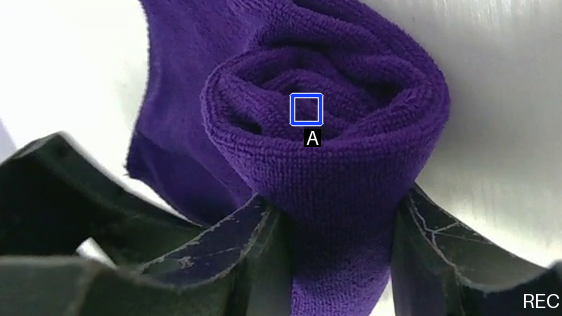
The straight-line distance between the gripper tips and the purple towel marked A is 1.2 in.
